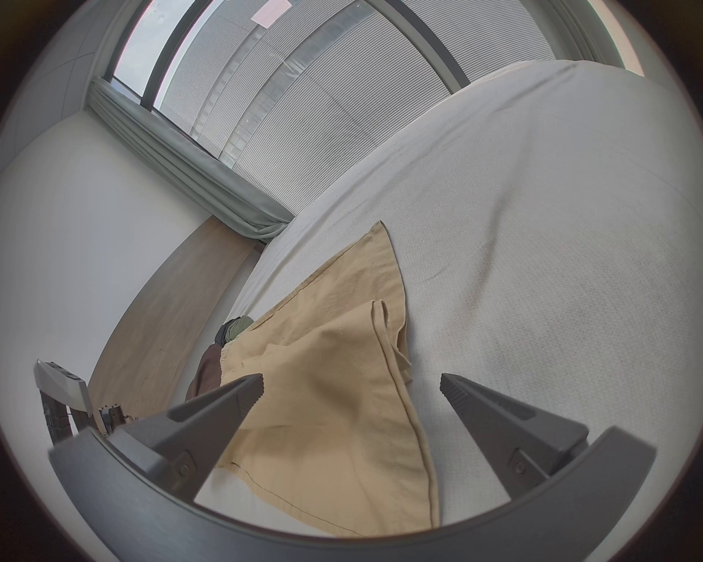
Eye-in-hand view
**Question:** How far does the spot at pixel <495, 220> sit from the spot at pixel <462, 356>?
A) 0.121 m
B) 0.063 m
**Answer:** A

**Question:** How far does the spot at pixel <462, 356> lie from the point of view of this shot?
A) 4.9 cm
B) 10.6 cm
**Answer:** B

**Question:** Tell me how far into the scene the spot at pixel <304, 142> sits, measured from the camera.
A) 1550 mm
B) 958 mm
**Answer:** B

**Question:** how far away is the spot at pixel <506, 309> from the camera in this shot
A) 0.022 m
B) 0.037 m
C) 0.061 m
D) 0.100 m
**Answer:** D

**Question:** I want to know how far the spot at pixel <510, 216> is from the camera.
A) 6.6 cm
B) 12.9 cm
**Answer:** B

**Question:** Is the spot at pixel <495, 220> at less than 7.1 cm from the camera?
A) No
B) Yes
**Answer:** A

